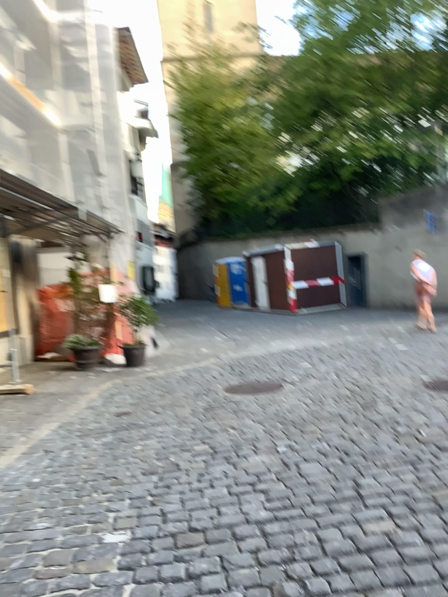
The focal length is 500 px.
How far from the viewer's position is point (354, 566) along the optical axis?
2.19 meters

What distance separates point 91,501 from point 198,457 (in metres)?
0.86

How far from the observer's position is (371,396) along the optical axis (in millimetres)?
4816

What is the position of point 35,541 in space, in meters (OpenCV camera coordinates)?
(-1.00, 1.33, 2.67)

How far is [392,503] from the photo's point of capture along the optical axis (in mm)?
2705

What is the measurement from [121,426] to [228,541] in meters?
2.27

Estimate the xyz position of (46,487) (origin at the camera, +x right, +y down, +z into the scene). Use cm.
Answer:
(-119, 132, 337)

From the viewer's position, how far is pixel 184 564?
2.34m

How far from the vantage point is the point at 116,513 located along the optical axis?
2898 millimetres

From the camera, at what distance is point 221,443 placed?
3912mm

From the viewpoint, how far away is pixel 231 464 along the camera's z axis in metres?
3.48

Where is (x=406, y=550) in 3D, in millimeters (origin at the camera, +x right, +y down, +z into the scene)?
(831, 1174, 2268)

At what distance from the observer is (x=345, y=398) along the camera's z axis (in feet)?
15.8

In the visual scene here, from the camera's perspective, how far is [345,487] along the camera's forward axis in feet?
9.71
